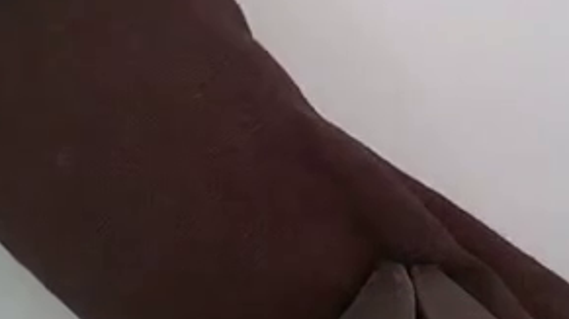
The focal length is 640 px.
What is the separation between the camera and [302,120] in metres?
0.121

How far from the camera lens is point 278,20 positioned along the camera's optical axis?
128mm

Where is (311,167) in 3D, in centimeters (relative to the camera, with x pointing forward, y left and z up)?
(12.0, -0.5, -0.2)

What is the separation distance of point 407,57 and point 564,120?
1.28 inches

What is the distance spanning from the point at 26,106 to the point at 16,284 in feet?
0.115

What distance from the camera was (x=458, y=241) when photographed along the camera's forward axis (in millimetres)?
116

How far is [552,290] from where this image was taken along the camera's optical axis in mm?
113

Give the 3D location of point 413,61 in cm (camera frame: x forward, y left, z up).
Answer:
(12.4, -2.5, 1.9)

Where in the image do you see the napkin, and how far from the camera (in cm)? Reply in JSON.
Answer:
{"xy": [155, 167], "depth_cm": 12.4}

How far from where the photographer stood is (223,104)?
0.408ft

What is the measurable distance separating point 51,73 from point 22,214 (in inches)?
1.10

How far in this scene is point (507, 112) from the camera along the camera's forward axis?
12.1 cm

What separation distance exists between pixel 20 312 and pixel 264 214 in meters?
0.052

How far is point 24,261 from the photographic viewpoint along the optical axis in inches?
4.97

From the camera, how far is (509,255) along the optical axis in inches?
4.52
